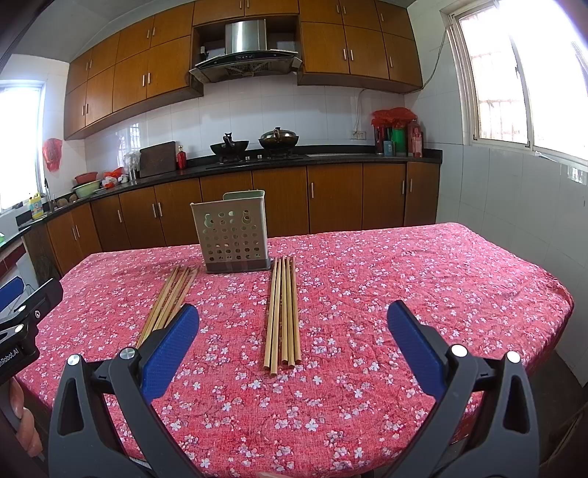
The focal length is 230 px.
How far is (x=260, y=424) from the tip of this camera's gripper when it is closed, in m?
0.143

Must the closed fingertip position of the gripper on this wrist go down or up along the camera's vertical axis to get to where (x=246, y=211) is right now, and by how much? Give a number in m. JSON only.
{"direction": "up", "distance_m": 0.083}

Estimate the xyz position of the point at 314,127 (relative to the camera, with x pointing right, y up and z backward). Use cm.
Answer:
(19.4, 104.8, -194.4)

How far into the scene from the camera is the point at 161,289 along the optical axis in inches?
14.64

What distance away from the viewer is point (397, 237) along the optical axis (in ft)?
1.795

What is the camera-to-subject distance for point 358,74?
1453 mm

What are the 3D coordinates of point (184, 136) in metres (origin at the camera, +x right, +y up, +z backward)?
(-1.051, 0.986, -1.840)

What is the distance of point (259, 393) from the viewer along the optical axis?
0.632ft

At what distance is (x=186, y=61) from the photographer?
49.71 inches

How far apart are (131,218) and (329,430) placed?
194.1 centimetres

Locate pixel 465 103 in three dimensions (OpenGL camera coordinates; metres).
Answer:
(1.318, 1.034, -1.121)

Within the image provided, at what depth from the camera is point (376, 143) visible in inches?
76.62

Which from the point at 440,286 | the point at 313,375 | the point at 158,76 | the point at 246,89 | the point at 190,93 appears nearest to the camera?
the point at 313,375

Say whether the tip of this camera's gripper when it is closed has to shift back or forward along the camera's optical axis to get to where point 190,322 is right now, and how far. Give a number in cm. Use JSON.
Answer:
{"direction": "back", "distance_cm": 2.7}

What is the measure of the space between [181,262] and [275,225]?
1208 millimetres

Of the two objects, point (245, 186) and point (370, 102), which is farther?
point (370, 102)

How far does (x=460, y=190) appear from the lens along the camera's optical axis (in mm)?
1399

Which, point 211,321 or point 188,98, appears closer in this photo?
point 211,321

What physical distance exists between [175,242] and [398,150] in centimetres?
210.4

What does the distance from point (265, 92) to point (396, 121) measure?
4.041ft

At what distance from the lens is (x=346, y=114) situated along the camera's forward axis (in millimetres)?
1916

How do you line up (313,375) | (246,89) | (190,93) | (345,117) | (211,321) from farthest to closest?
(345,117) > (246,89) > (190,93) > (211,321) > (313,375)

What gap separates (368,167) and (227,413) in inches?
65.87

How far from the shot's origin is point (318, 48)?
4.409 ft

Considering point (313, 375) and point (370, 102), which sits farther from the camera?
point (370, 102)

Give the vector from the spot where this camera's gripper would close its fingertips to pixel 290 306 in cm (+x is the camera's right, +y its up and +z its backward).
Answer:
(-0.6, -6.1, -19.3)

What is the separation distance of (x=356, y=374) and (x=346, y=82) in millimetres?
2175
